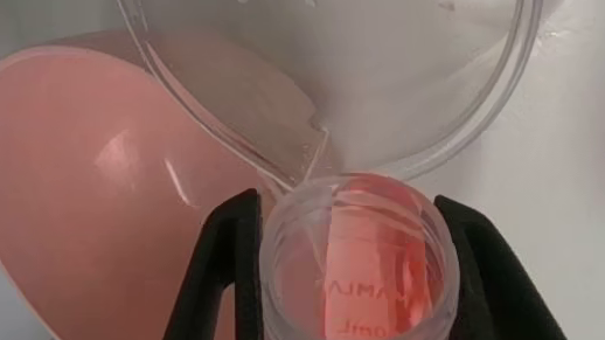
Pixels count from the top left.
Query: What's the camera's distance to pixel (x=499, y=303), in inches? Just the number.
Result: 4
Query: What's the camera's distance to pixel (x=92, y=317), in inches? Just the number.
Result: 12
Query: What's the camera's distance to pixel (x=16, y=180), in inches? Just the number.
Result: 11
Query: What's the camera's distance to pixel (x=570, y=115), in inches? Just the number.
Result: 9
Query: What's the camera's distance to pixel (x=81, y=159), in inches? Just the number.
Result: 11
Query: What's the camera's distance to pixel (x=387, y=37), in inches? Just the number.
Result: 10
